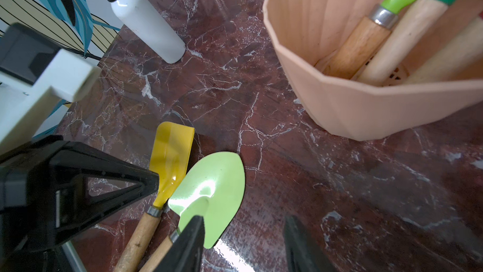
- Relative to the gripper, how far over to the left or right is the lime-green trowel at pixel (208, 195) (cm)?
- About 4.4 cm left.
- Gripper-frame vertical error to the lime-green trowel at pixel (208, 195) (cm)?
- It's 8.1 cm down in the gripper's frame.
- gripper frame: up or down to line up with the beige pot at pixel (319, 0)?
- Move the gripper up.
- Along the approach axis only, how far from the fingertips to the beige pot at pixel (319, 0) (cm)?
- 12.9 cm from the fingertips.
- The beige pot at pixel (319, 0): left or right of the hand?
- That's right.
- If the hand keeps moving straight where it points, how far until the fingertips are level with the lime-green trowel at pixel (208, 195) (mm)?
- About 93 mm along the axis.
